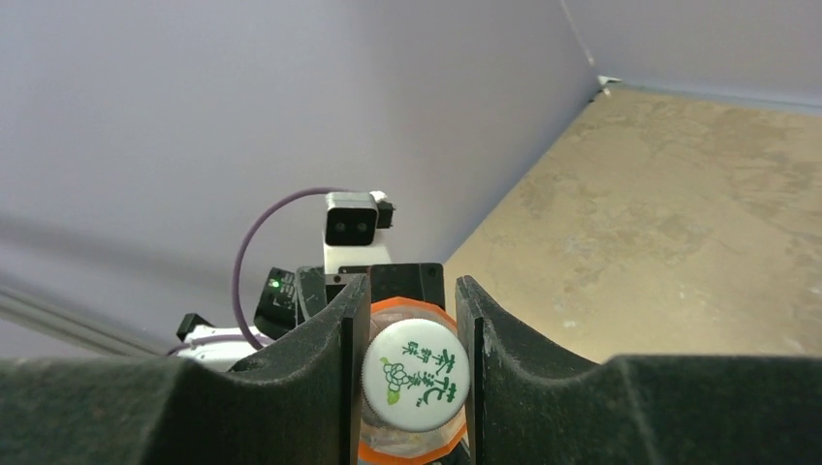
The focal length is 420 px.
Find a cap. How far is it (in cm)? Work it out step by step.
Location: (415, 363)
Opposite edges: (415, 319), (415, 431)
Apparent size = 431 - 319 = 112 px
Real size ≈ 2.8 cm
Depth = focal length * real size / apparent size = 420 * 2.8 / 112 = 10.5 cm
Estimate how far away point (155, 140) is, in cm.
64.7
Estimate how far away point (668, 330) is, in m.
0.557
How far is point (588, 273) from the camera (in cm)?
68.2
